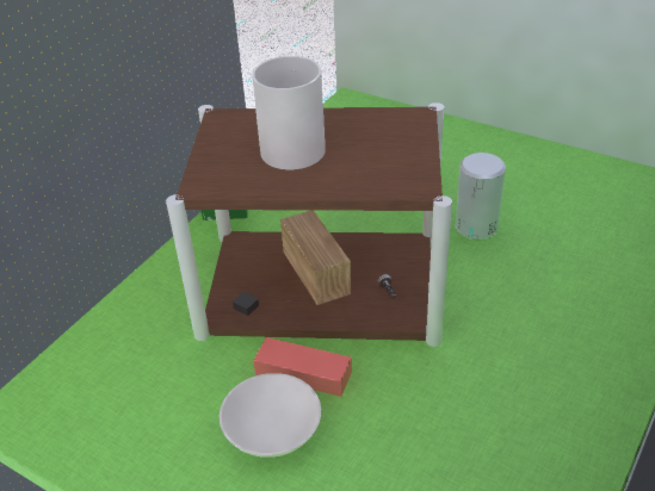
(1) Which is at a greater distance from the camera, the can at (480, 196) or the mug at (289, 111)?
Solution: The can, I'd say.
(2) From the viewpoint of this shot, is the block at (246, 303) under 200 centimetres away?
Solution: yes
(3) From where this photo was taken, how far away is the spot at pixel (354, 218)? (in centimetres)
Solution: It's 132.8 centimetres away.
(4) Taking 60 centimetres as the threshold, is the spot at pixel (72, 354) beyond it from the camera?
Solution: yes
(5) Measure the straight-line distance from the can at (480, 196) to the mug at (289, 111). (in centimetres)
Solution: Close to 37.3 centimetres.
